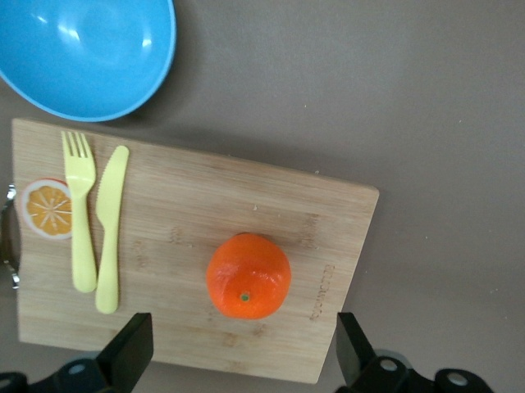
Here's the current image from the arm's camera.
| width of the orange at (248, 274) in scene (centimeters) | 7.3 |
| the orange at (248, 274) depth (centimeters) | 25.9 |
